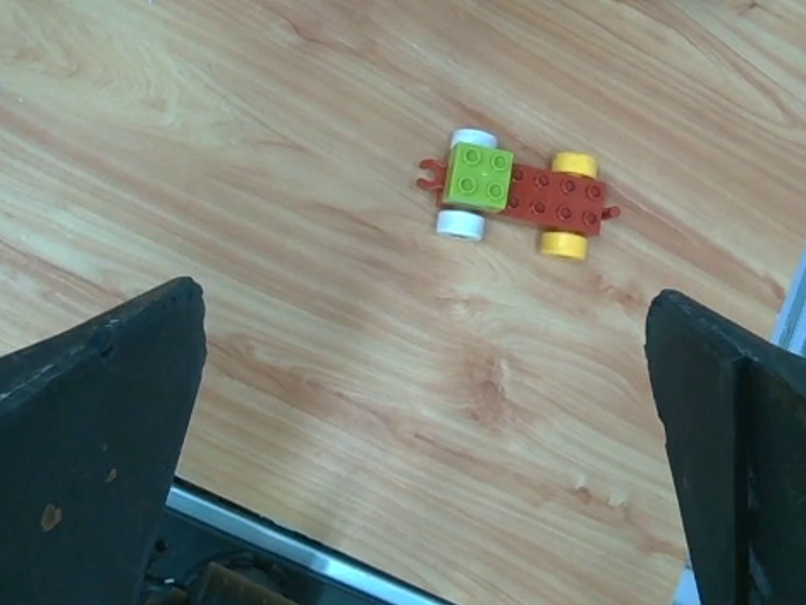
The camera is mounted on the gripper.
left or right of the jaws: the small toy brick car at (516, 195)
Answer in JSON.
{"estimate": "right"}
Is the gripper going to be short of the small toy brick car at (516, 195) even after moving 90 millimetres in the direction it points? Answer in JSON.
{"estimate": true}
